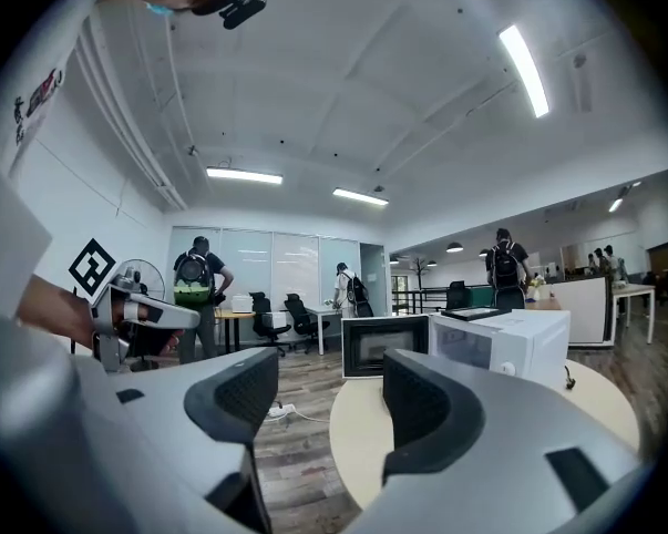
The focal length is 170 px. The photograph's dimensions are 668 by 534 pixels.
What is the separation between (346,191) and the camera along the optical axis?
3003mm

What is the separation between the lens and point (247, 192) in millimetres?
3532

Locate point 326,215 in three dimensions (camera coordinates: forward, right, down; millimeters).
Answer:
(4407, -206, -1396)

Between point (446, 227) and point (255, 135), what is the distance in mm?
4282

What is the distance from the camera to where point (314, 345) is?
320.1cm

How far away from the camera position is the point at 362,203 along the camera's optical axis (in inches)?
181.88

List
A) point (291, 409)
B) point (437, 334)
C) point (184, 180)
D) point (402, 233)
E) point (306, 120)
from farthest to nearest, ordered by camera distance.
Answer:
point (402, 233) → point (184, 180) → point (306, 120) → point (291, 409) → point (437, 334)

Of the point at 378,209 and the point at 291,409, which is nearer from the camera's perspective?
the point at 291,409

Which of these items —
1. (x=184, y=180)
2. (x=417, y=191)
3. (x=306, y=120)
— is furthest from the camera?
(x=417, y=191)

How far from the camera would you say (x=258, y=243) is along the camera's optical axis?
3.528 meters

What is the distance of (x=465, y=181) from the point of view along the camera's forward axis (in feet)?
9.003

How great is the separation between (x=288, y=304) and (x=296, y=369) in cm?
139.1

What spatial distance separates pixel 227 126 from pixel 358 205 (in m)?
3.721

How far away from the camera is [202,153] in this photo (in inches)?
93.85

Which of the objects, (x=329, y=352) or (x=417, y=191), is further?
(x=417, y=191)

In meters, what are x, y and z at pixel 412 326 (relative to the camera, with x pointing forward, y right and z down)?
(0.619, 0.317, 0.238)

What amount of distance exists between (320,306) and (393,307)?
8.641 feet

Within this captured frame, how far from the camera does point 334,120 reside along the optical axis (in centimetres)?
232.4

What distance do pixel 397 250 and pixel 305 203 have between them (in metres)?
2.899

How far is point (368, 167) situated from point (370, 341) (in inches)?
156.72

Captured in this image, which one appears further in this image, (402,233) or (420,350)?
(402,233)

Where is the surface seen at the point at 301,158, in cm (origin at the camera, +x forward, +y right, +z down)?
(304.7, -64.6, -221.7)

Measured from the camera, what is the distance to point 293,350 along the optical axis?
2.864 metres
